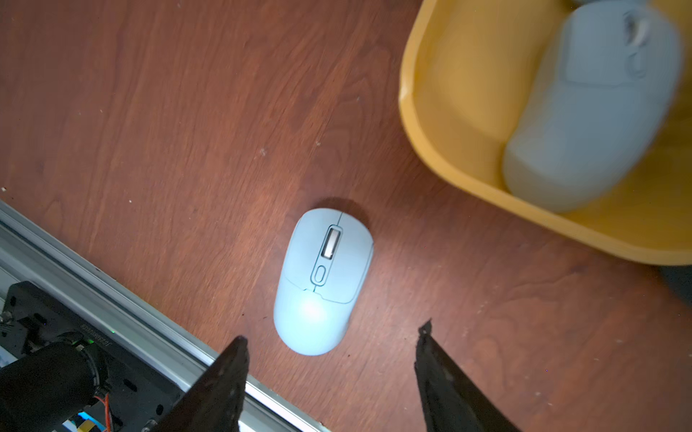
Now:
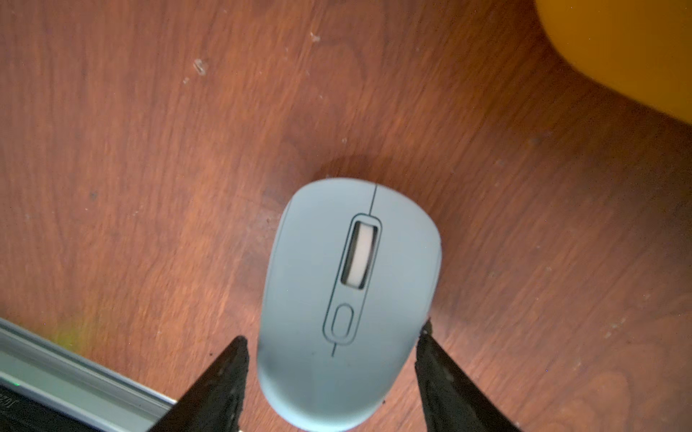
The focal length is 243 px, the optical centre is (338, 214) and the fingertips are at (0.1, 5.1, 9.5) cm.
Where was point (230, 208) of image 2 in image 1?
[267, 222]
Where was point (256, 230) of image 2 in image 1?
[280, 235]
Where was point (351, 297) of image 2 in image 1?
[325, 263]
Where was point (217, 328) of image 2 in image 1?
[250, 296]
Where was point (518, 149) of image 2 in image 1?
[415, 200]
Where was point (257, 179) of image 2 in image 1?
[284, 207]
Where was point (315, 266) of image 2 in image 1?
[308, 249]
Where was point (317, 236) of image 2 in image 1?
[311, 234]
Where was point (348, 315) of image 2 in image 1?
[323, 271]
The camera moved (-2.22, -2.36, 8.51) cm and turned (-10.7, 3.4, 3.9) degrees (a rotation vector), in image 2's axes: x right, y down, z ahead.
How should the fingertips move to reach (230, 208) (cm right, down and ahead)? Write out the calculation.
Same point in image 1: (267, 222)
Lens distortion: small, but non-square pixels can throw off triangulation
Estimated depth ≈ 10.7 cm
Right of the camera = (x − centre x) × depth / focal length = (230 − 338) × 10.7 / 243 = -4.8 cm
Down from the camera = (y − centre y) × depth / focal length = (208 − 214) × 10.7 / 243 = -0.3 cm
From the fingertips = (right, down, depth) − fingertips = (-4.8, -0.3, 10.7) − (0.1, 5.1, 9.5) = (-4.9, -5.4, 1.2) cm
Between the fingers? no
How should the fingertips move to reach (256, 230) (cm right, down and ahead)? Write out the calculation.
Same point in image 1: (280, 235)
Lens distortion: small
With the camera's turn undone = (280, 235) rotated by (10.7, -3.4, -3.9) degrees = (265, 194)
Parallax in y = 194 − 230 = -36 px
Pixels from centre = 194 − 214 = -20 px
Depth = (focal length × move down − pixels from centre × move ahead) / parallax = (243 × (-2.36) − (-20) × 8.51) / (-36) = (-573.48 − (-170.2)) / (-36) = -403.28 / (-36) = 11.2 cm
Right of the camera = (x − centre x) × depth / focal length = (256 − 338) × 11.2 / 243 = -3.8 cm
Down from the camera = (y − centre y) × depth / focal length = (230 − 214) × 11.2 / 243 = 0.7 cm
From the fingertips = (right, down, depth) − fingertips = (-3.8, 0.7, 11.2) − (0.1, 5.1, 9.5) = (-3.9, -4.4, 1.7) cm
Between the fingers? no
